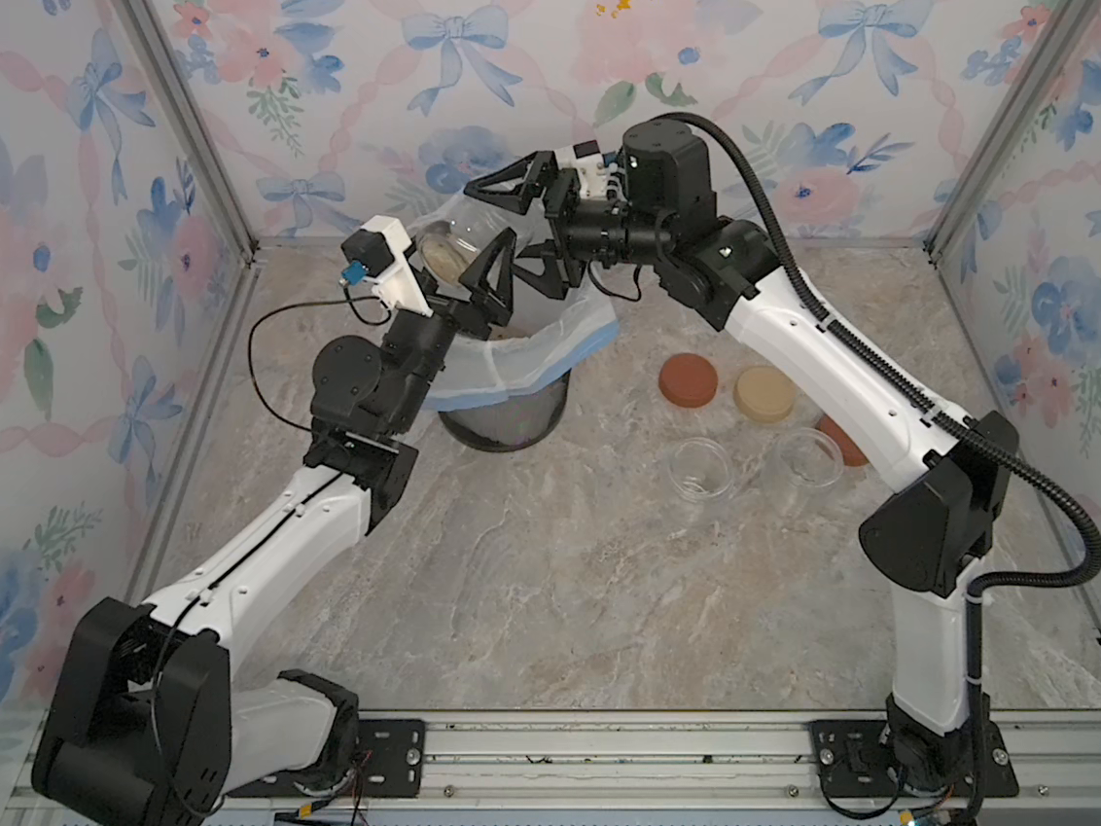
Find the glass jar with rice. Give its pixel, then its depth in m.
(694, 467), 0.959 m
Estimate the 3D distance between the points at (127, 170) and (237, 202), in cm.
26.9
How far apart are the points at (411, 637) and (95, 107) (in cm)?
73.3
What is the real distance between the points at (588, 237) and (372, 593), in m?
0.520
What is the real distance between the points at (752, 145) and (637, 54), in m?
0.242
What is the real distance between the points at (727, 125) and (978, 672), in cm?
76.8
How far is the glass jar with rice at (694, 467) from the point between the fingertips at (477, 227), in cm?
46.6
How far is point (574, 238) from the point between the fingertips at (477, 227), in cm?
10.1
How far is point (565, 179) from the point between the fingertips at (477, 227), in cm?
10.2
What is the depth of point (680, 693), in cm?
80.2
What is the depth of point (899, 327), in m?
1.128
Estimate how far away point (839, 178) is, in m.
1.175
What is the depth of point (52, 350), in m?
0.781
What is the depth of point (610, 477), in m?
0.968
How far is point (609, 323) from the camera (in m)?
0.845
